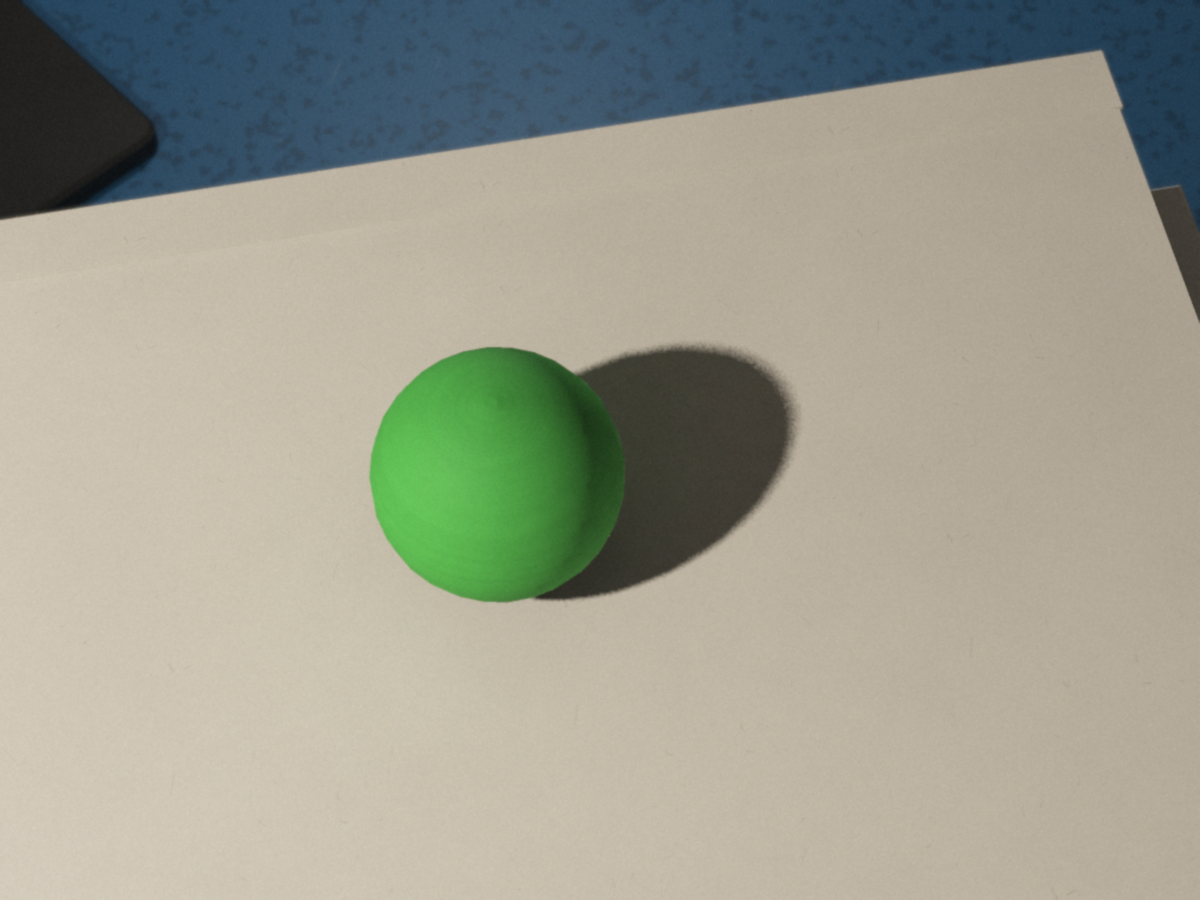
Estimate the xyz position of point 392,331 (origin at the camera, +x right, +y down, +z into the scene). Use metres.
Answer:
(-0.035, -0.020, 0.463)

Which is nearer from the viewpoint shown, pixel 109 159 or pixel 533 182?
pixel 533 182

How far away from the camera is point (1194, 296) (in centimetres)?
48.2

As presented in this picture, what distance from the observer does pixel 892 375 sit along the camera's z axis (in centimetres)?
45.6

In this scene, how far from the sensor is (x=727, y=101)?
1.076m

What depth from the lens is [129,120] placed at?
1062 mm

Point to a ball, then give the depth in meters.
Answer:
[497,474], 0.403 meters

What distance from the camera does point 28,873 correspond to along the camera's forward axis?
1.344 ft

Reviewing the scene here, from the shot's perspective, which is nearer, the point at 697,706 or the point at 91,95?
the point at 697,706

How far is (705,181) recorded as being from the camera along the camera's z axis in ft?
1.573

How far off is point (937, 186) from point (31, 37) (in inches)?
26.95

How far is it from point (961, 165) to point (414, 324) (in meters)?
0.101

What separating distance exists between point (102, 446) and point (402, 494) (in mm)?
69

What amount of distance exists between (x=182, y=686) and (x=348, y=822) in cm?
3.6

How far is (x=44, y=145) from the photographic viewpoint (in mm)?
1056

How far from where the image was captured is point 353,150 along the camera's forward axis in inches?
41.99

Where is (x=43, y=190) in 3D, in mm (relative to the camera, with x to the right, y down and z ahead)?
(-214, -100, 1044)

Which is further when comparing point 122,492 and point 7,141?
point 7,141
